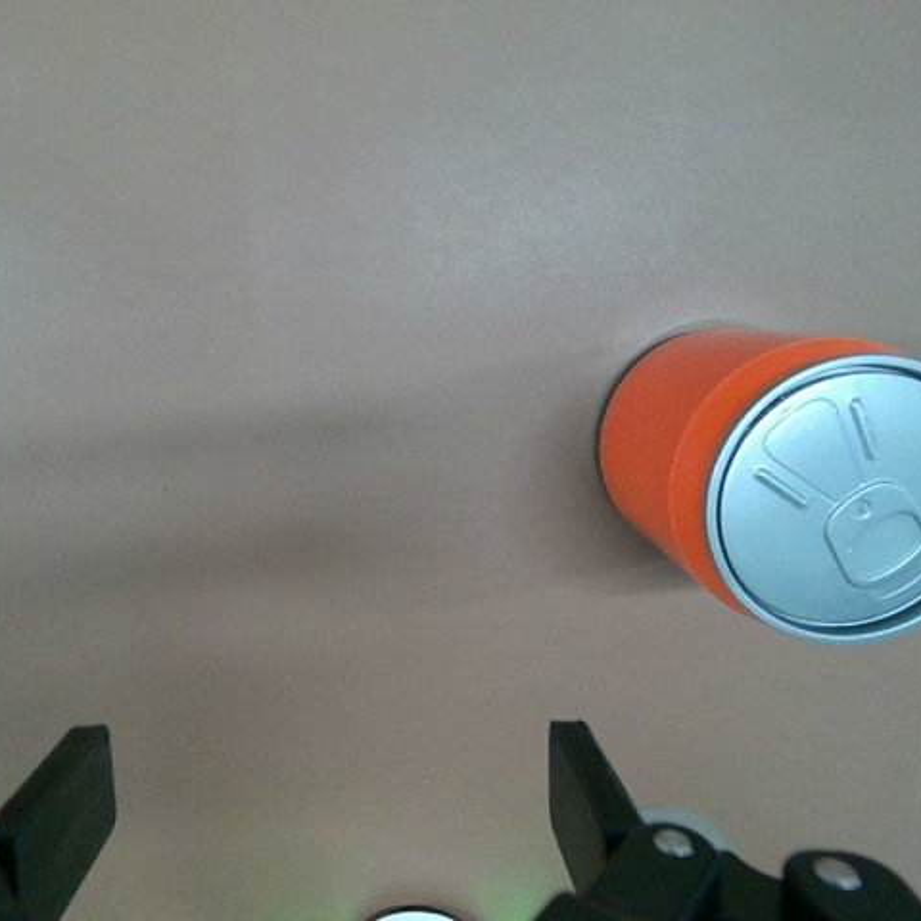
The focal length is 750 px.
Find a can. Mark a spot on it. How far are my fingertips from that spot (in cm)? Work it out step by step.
Where the fingertips would meet: at (332, 733), depth ≈ 16.4 cm
Can: at (808, 471), depth ≈ 40.0 cm
Ahead = object depth − fingertip depth = 40.0 − 16.4 = 23.6 cm
Right of the fingertips ≈ 24.3 cm
Down from the fingertips ≈ -5.6 cm
Total distance = √(ahead² + right² + down²) = √(23.6² + 24.3² + (-5.6)²) = 34.3 cm
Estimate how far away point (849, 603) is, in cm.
41.8
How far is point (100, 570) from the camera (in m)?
0.644
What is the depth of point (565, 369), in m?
0.593
